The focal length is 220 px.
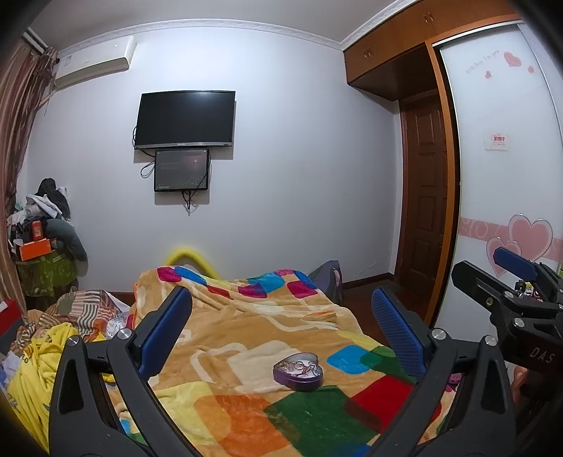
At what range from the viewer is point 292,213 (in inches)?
67.81

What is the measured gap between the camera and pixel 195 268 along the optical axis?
150.7 cm

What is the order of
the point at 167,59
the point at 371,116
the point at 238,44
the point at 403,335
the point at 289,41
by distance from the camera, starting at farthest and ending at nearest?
1. the point at 371,116
2. the point at 289,41
3. the point at 238,44
4. the point at 167,59
5. the point at 403,335

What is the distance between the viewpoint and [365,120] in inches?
72.22

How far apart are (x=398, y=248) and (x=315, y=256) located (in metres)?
1.010

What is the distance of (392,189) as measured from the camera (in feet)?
6.791

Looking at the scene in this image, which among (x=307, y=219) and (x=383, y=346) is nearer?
(x=383, y=346)

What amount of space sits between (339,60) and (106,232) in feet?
8.507

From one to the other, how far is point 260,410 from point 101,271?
1712 millimetres

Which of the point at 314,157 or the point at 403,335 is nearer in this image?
the point at 403,335

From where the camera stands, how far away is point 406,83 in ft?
4.641

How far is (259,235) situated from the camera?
5.443 ft

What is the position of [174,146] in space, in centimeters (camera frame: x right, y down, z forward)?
(-73.6, -55.4, 128.1)

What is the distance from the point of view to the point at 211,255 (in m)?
1.557

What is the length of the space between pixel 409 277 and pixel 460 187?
1.327 metres

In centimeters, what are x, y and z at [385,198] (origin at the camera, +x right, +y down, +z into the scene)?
(107.5, -29.5, 205.3)

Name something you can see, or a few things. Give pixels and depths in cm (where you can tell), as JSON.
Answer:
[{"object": "orange box", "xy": [33, 248]}, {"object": "purple heart-shaped tin", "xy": [298, 372], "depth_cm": 36.7}, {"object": "colourful patchwork blanket", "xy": [246, 338], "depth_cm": 48.5}]

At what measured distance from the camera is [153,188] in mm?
1339
